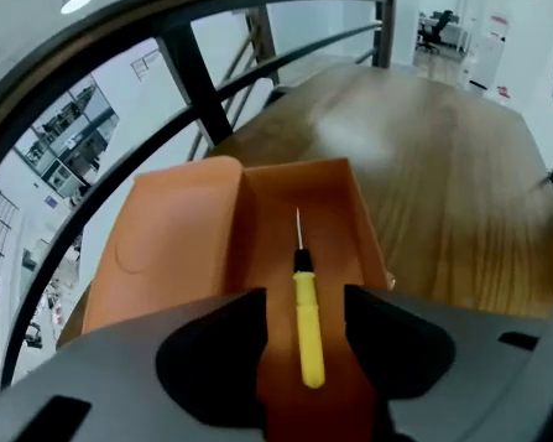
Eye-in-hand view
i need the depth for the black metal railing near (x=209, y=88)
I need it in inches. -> Close to 12.5 inches.
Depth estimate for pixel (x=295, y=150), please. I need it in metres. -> The camera is 0.263 metres from pixel (x=295, y=150).
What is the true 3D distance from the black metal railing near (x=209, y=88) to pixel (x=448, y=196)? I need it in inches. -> I'd say 17.5 inches.
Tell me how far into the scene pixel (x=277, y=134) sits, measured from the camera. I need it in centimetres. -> Maybe 29.5 centimetres.
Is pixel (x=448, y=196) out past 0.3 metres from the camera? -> No
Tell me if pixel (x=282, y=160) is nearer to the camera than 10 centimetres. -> No
